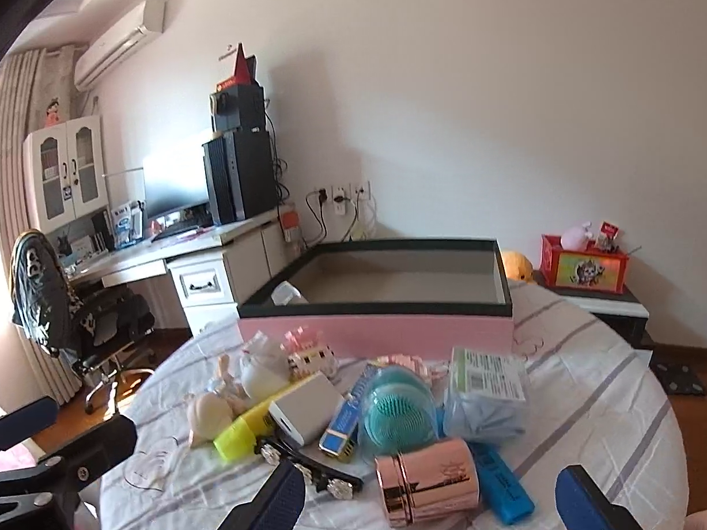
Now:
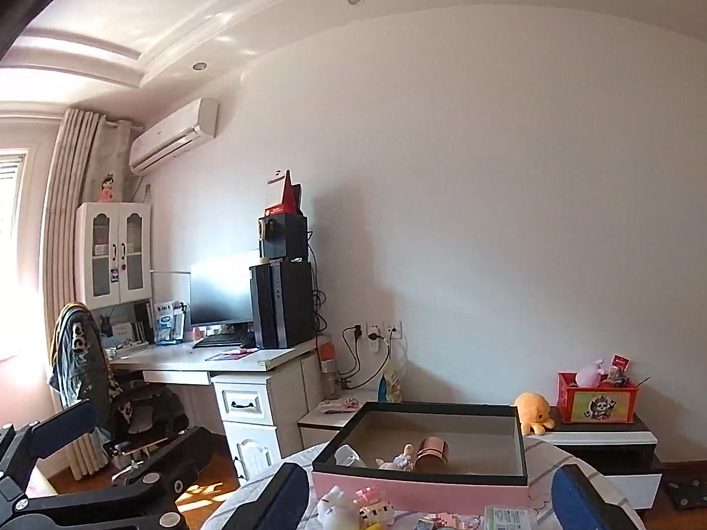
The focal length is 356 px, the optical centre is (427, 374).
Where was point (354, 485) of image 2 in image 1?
[284, 327]
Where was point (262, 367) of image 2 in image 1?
[218, 241]
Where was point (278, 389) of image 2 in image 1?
[236, 262]
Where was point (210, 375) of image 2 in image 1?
[166, 262]
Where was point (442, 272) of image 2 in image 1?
[413, 129]
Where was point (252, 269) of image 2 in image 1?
[204, 146]
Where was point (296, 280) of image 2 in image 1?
[252, 150]
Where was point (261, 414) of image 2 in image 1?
[220, 292]
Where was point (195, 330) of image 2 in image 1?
[154, 224]
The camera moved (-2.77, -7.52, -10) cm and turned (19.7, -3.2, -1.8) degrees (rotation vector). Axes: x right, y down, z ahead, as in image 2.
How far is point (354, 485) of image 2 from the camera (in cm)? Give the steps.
Match in image 1: (284, 327)
Lens distortion: too large to triangulate
Estimated depth: about 43.9 cm
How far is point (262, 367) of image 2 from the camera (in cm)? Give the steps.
Match in image 1: (218, 241)
Lens distortion: too large to triangulate
Estimated depth: about 121.6 cm
